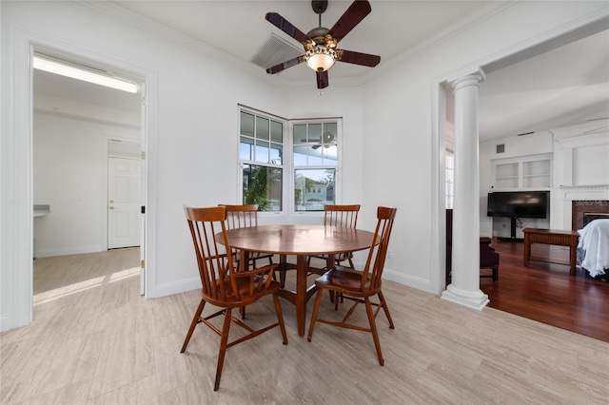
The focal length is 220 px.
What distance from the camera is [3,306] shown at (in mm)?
1731

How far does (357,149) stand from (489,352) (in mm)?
2628

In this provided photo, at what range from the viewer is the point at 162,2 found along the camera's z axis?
2.12 metres

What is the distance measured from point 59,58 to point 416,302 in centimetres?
412

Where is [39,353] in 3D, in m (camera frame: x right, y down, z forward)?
(-1.76, 1.00, 1.48)

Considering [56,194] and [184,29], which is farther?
[56,194]

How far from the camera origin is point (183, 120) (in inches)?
100

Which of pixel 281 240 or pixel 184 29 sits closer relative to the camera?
pixel 281 240

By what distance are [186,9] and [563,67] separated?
456 centimetres

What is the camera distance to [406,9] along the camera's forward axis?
2158 mm

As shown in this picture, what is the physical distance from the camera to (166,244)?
8.05ft

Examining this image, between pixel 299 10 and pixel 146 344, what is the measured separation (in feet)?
10.2

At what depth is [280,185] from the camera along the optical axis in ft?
11.9

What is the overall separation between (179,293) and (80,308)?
81 cm

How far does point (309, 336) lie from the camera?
163 cm

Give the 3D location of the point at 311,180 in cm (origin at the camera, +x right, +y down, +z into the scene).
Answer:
(12, -36, 364)

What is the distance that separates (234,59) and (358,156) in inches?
84.0

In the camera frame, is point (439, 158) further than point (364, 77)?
No

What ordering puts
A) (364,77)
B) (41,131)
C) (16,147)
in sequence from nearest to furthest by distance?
1. (16,147)
2. (364,77)
3. (41,131)

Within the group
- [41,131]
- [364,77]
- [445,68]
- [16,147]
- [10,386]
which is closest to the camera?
[10,386]

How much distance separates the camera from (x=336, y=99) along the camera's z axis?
3432 millimetres

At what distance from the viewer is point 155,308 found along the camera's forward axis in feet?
6.98

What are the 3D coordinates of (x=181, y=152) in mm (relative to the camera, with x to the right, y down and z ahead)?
(-1400, -567, 2541)
